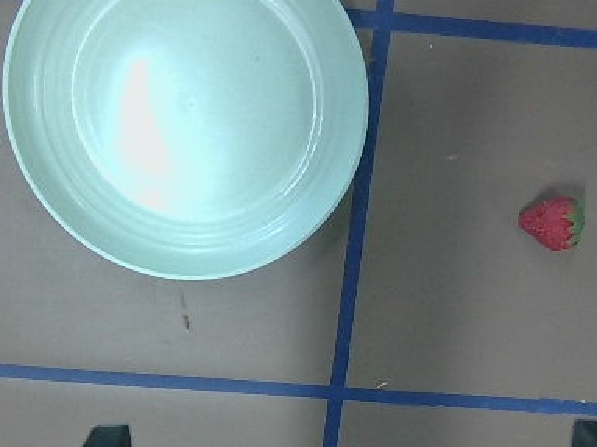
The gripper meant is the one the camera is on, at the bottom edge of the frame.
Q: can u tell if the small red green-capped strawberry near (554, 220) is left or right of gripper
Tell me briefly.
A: Right!
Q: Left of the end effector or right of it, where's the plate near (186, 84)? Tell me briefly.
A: Left, judging by the image.
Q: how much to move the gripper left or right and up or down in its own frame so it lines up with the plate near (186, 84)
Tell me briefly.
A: Go 3.2 inches left and 3.3 inches up.
